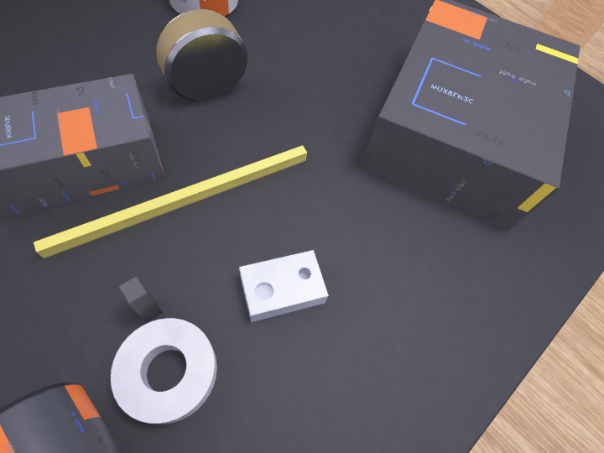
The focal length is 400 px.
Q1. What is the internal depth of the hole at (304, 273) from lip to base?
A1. 1.3 centimetres

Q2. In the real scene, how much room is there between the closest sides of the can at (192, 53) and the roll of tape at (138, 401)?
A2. 22.7 centimetres

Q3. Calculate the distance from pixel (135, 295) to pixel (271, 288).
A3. 10.3 centimetres

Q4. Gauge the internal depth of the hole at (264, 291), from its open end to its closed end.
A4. 0.7 centimetres

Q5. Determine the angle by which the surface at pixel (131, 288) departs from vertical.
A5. 90 deg

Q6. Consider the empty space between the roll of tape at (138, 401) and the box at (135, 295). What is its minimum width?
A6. 0.7 centimetres

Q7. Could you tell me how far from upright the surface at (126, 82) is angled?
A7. 90 deg

